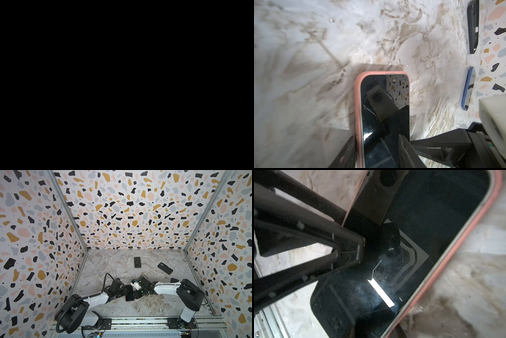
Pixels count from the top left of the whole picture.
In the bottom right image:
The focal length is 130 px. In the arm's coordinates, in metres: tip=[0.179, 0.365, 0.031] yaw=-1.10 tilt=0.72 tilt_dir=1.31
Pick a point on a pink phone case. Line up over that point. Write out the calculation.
Pink phone case: at (497, 178)
Spot straight below the gripper: (372, 329)
Offset right in the picture: about 0.069 m
Offset up in the picture: about 0.086 m
Picture right, in the arm's axes = (cos(yaw), sin(yaw)) = (cos(-1.10), sin(-1.10)) = (0.454, -0.891)
Picture up, in the arm's axes = (-sin(yaw), cos(yaw)) = (0.891, 0.454)
Move = offset right * picture right + offset up * picture up = 0.069 * (0.454, -0.891) + 0.086 * (0.891, 0.454) = (0.108, -0.022) m
New position = tip + move = (0.179, 0.365) + (0.108, -0.022) = (0.287, 0.343) m
Distance to move = sqrt(0.108^2 + (-0.022)^2) = 0.110 m
Lined up already (within 0.02 m)? 0.110 >= 0.02, so no
